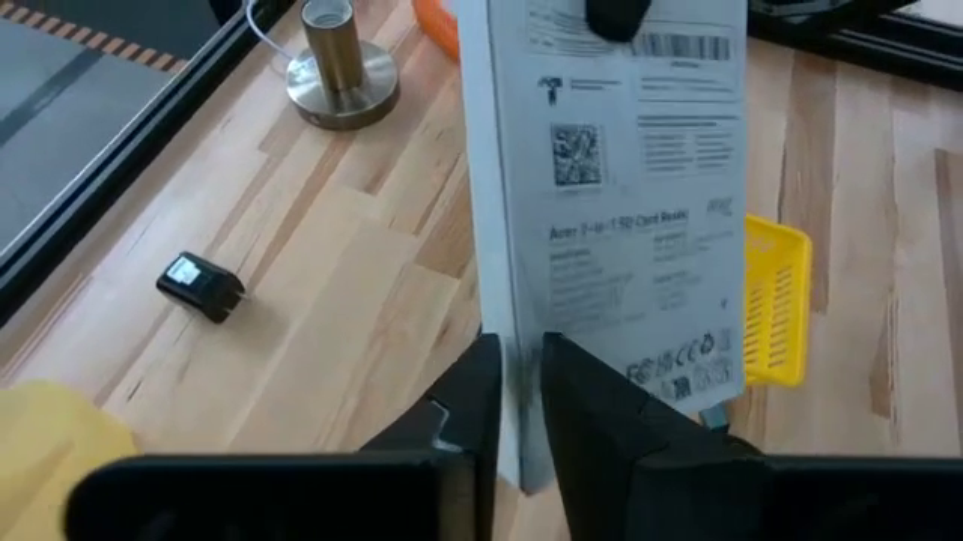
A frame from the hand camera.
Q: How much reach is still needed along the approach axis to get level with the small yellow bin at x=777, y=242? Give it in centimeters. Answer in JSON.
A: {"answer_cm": 23.2}
